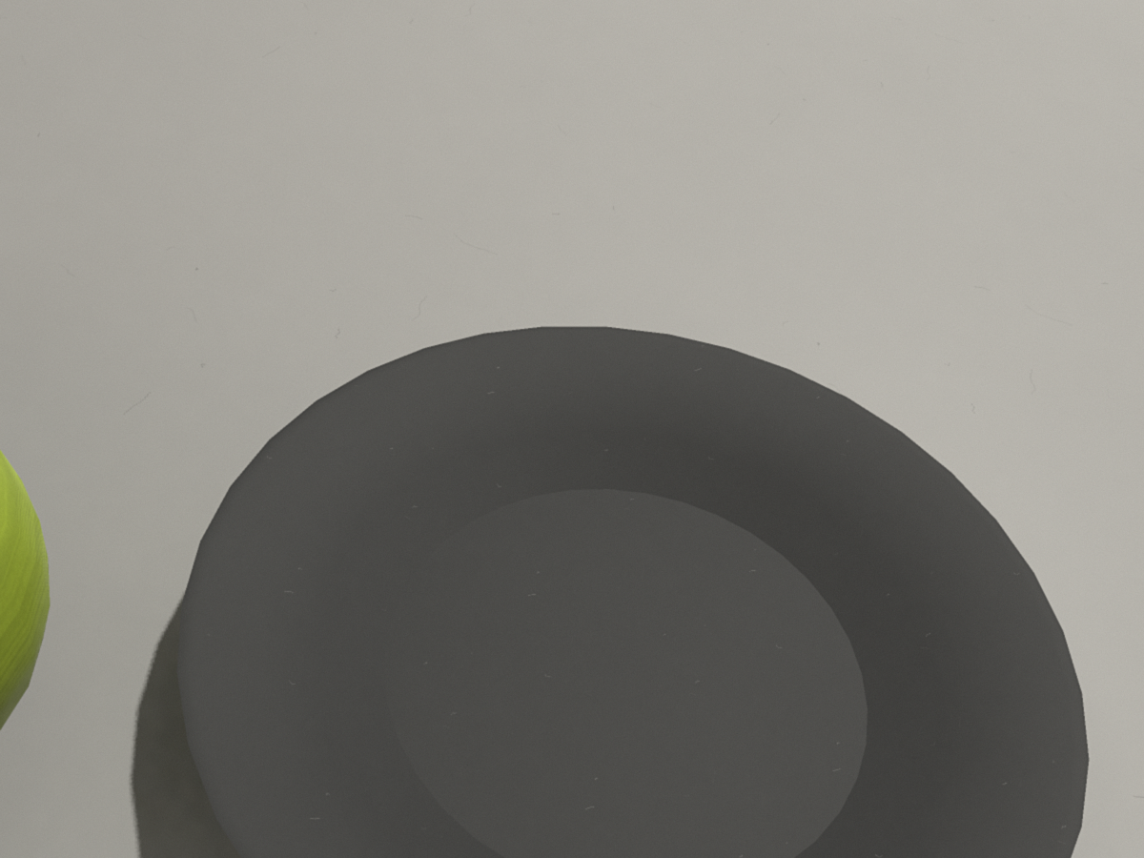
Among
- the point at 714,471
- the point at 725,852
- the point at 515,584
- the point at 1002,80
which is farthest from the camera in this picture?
the point at 1002,80

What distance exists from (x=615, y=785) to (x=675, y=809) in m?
0.012

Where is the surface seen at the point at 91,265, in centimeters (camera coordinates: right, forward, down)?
(-12.6, 34.5, -4.3)

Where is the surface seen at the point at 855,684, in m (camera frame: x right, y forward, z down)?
(0.059, 0.276, 0.054)

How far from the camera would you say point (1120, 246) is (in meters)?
0.418

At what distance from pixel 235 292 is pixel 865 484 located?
16.8cm

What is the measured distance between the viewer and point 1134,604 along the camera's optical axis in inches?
12.16

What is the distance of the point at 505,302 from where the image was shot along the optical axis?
357mm

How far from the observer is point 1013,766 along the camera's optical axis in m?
0.252

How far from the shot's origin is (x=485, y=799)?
24.6 centimetres

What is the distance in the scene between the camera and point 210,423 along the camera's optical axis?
0.310 metres

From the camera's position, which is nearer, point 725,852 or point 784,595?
point 725,852

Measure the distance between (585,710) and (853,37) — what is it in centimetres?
32.7

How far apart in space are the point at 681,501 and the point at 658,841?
8.7cm

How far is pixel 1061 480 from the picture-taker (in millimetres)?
336

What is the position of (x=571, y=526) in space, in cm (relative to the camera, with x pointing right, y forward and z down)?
(0.0, 29.7, 2.2)

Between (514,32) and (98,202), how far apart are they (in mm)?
168

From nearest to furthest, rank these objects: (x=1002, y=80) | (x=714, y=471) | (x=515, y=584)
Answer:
(x=515, y=584) < (x=714, y=471) < (x=1002, y=80)

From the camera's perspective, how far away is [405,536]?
0.935 feet

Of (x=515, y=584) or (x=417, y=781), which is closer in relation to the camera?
(x=417, y=781)

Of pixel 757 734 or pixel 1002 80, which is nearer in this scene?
pixel 757 734

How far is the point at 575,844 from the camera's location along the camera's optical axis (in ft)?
0.794

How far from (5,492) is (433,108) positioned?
23.9cm
